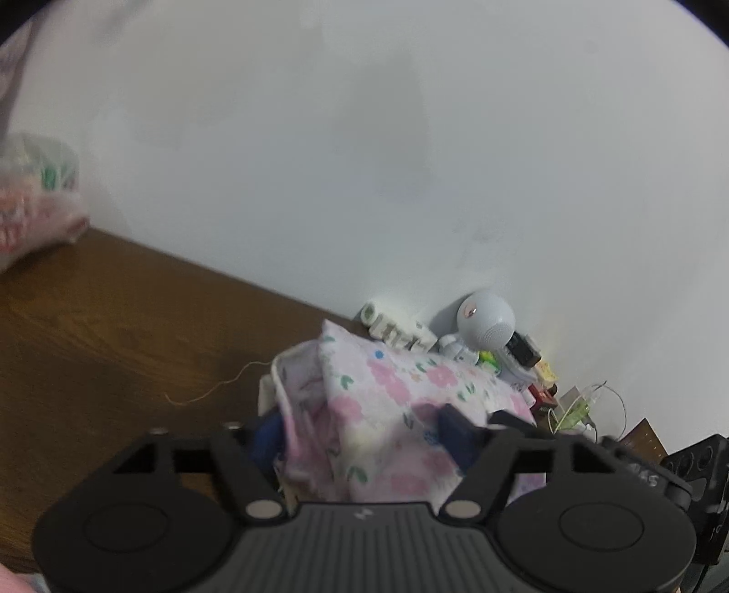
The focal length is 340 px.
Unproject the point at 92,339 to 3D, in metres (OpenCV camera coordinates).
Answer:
(-0.178, 0.005, 0.167)

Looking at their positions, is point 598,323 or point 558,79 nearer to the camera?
point 558,79

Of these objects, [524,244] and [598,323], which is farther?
[598,323]

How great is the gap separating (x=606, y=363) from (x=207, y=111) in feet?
3.71

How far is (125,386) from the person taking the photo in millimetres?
166

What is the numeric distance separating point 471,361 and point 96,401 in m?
0.45

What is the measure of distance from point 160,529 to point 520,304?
0.56m

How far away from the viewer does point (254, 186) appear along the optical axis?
0.924ft

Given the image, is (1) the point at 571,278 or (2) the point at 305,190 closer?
(2) the point at 305,190

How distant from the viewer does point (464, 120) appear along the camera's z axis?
0.957ft

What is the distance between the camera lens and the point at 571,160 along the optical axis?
1.159 ft

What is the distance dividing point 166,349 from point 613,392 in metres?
1.45

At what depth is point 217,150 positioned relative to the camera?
24.7 centimetres

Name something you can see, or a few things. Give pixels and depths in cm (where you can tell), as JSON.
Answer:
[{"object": "thin thread", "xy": [214, 388]}, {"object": "plastic bag", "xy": [37, 201]}, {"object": "brown wooden table", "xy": [114, 329], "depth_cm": 18.5}]

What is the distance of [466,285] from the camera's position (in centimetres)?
45.3

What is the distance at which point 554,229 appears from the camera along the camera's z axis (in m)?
0.43

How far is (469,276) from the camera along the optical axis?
0.44 meters

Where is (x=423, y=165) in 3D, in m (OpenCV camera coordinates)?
(0.059, -0.171, 0.318)
